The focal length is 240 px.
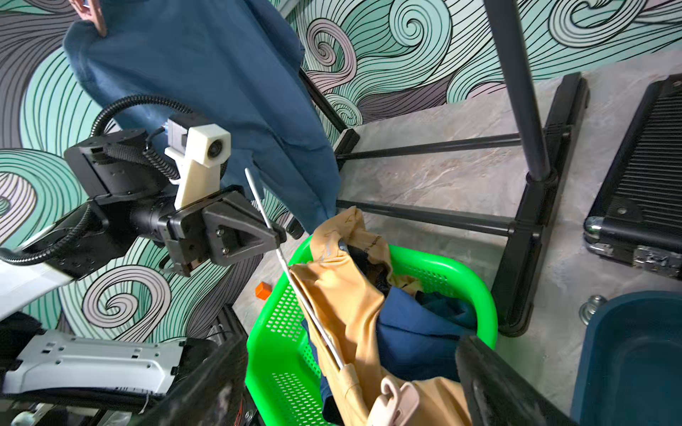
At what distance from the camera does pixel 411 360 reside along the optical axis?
8.95 inches

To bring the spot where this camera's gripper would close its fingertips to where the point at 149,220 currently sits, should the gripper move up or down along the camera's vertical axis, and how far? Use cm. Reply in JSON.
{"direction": "up", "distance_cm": 4.0}

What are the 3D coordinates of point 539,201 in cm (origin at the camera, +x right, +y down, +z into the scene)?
(24.8, -1.1, 31.1)

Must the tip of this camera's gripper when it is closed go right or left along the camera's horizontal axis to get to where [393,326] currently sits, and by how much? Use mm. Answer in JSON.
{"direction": "right", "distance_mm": 47}

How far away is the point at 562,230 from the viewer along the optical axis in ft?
1.016

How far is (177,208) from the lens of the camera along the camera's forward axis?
24.2 centimetres

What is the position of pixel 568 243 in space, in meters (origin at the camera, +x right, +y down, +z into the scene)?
(0.276, 0.038, 0.298)

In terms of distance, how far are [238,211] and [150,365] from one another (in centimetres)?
36.3

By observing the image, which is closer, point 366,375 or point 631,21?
point 366,375

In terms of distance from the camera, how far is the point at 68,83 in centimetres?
53.2

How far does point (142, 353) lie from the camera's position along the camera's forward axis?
0.410m

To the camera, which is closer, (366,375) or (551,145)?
(366,375)

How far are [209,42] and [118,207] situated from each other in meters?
0.355

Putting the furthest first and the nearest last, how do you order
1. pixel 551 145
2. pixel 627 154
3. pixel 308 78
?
pixel 308 78
pixel 551 145
pixel 627 154

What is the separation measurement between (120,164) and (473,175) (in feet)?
1.667

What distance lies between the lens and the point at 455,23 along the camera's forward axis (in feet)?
1.618

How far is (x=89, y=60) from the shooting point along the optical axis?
0.996 ft

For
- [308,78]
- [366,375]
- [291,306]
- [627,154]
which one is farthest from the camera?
[308,78]

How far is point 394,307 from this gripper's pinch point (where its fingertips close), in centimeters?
17.1

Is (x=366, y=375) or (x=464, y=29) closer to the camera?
(x=366, y=375)

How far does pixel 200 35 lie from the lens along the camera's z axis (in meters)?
0.451

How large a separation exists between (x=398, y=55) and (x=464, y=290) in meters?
0.576

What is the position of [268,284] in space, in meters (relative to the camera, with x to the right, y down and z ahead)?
(-0.225, 0.196, 0.678)

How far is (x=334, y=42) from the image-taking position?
0.686m

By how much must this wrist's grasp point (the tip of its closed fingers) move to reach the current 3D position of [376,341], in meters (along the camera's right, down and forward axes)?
(0.029, 0.075, 0.152)

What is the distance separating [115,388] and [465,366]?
0.557 meters

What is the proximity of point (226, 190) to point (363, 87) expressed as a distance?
24.48 inches
